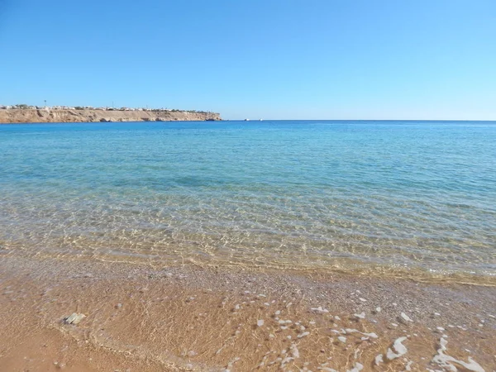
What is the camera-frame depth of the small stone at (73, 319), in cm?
453.9
